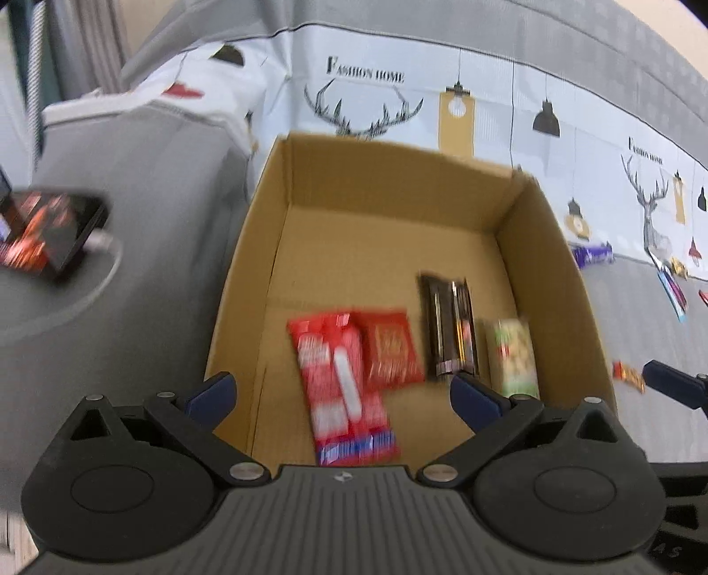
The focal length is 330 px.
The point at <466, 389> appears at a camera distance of 12.1 cm.
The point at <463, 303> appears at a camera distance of 31.4 cm.
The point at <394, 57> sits 41.7 cm from the camera.
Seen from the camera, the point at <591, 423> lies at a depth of 7.4 cm.
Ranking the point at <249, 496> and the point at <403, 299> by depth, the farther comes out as the point at <403, 299>.
